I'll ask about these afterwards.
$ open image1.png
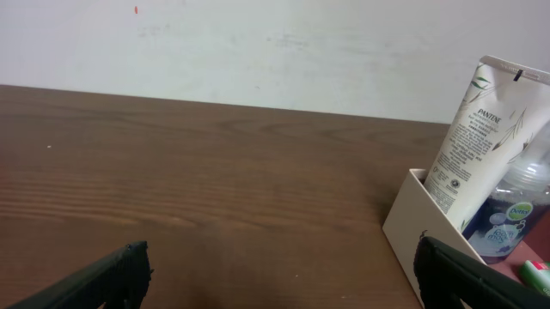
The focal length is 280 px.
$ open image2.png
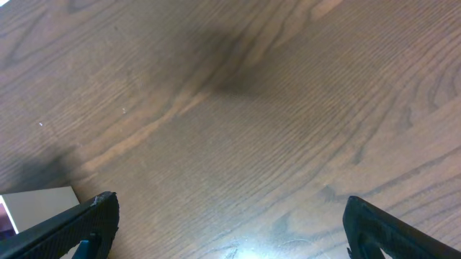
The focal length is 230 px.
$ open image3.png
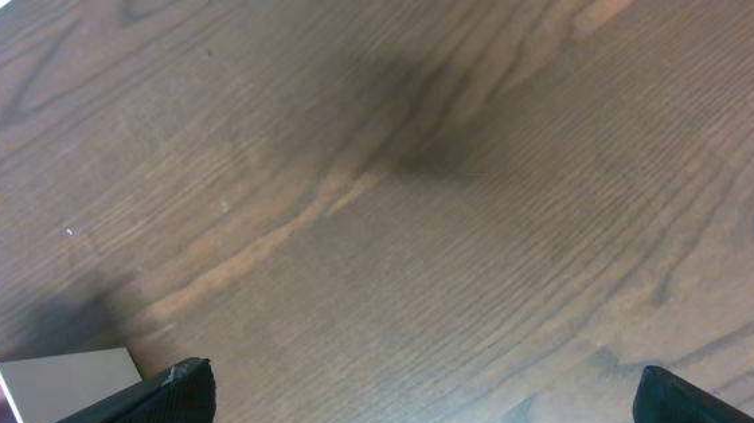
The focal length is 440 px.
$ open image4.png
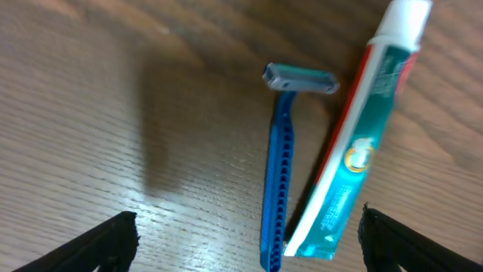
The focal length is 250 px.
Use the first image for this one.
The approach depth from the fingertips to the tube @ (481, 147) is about 135 millimeters.
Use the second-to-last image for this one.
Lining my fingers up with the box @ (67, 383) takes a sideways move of 216 millimeters to the left.
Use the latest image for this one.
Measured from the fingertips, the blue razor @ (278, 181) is 43 millimeters away.
